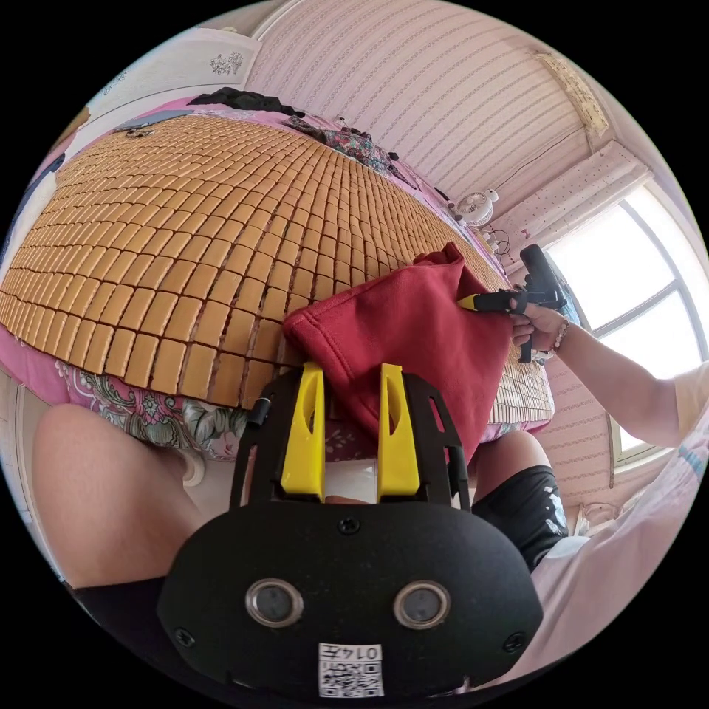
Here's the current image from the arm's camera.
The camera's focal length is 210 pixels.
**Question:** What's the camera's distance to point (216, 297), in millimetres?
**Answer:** 162 millimetres

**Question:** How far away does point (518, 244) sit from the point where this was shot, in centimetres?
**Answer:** 149.6 centimetres

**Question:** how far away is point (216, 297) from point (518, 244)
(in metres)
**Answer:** 2.430 metres

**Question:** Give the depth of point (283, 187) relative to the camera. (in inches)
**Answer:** 10.9 inches

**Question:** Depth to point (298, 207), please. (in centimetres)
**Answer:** 27.3 centimetres

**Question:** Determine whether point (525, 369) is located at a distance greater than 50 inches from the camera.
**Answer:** no

